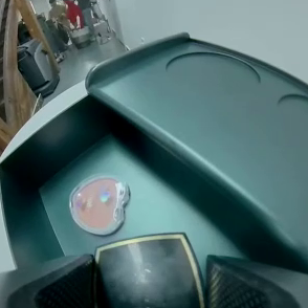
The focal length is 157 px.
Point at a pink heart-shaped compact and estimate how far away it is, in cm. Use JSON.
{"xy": [96, 204], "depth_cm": 13.0}
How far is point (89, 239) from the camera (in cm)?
12.4
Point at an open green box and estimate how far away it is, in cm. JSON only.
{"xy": [18, 195], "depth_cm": 11.7}
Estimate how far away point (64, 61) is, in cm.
248.8
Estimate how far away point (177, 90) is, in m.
0.102
